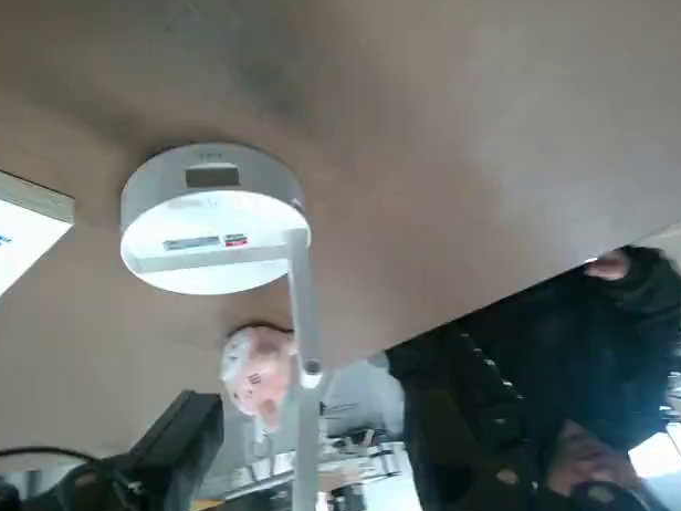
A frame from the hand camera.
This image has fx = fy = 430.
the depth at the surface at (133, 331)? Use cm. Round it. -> 42 cm or so.
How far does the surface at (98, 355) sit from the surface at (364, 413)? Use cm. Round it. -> approx 416 cm
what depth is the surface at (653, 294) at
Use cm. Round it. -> Somewhere near 73 cm.
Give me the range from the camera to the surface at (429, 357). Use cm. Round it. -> About 84 cm from the camera.
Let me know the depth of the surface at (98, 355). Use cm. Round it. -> About 45 cm.
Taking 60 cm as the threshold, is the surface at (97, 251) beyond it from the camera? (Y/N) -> N
